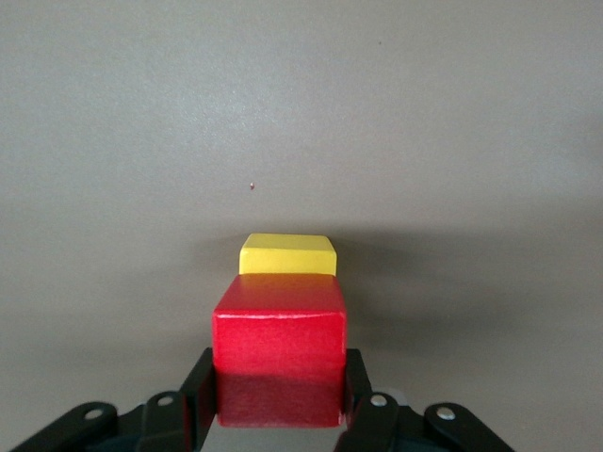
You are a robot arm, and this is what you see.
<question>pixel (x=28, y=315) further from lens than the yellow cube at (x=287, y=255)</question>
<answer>Yes.</answer>
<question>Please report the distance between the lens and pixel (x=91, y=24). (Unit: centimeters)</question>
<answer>Roughly 20.2 centimeters.</answer>
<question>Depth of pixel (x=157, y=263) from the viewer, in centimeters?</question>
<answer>Roughly 22.6 centimeters.</answer>
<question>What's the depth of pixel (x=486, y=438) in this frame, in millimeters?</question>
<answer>Roughly 95 millimeters.</answer>
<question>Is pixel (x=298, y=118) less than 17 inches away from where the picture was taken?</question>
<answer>Yes.</answer>
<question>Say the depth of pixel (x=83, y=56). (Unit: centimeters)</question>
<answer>Roughly 20.5 centimeters.</answer>
